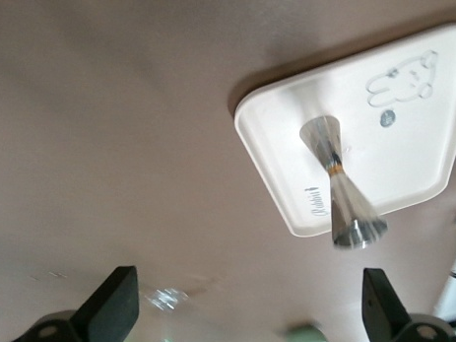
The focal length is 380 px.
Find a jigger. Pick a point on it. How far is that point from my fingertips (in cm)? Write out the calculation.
Where the fingertips would meet: pixel (249, 290), depth ≈ 16.4 cm
Jigger: pixel (340, 194), depth ≈ 32.0 cm
Ahead = object depth - fingertip depth = 32.0 - 16.4 = 15.6 cm
Right of the fingertips ≈ 6.6 cm
Down from the fingertips ≈ -2.2 cm
Distance = sqrt(ahead^2 + right^2 + down^2) = sqrt(15.6^2 + 6.6^2 + (-2.2)^2) = 17.1 cm
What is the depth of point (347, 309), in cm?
103.5
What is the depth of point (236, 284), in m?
0.684
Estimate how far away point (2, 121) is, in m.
0.287
